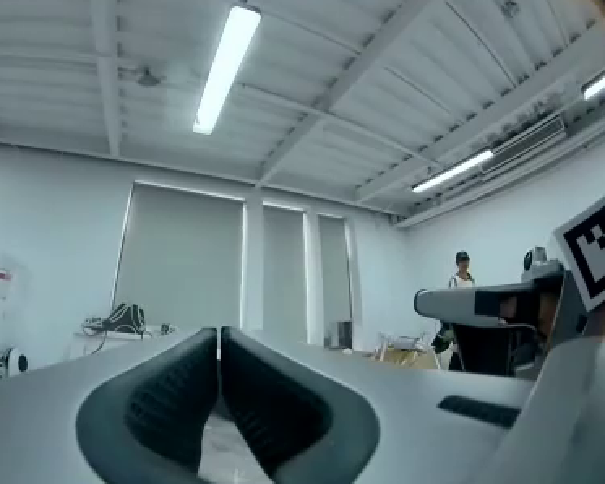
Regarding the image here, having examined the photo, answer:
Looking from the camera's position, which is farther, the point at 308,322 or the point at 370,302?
the point at 370,302

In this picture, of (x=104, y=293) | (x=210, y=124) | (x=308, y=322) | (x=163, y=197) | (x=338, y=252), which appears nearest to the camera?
(x=210, y=124)

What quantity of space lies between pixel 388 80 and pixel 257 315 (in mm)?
3293

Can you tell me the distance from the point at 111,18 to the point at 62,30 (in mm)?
579

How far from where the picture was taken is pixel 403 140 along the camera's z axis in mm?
3308

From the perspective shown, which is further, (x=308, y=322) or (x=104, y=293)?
(x=308, y=322)

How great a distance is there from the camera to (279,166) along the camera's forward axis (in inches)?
129.70

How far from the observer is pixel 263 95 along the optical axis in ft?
6.84

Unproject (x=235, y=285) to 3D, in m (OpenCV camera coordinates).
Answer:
(-0.922, 0.633, 3.426)

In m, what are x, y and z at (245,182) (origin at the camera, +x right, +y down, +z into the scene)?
(-0.884, -0.954, 3.797)

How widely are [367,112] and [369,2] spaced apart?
1317 millimetres

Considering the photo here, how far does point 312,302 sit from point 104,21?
429.0cm

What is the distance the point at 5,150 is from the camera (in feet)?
5.18

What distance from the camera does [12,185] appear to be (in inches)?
65.04

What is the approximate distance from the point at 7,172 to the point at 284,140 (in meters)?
3.90

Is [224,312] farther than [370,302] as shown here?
No

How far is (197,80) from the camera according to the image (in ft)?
6.17

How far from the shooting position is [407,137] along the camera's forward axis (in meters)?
3.24

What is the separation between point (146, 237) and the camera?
2.78 m

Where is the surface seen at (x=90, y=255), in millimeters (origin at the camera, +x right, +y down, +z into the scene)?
(-2546, 252, 2263)

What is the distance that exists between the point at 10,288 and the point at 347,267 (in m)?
5.20

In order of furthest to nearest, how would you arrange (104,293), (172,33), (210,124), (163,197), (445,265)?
(445,265) → (163,197) → (104,293) → (210,124) → (172,33)

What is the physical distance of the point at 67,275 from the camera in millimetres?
2048
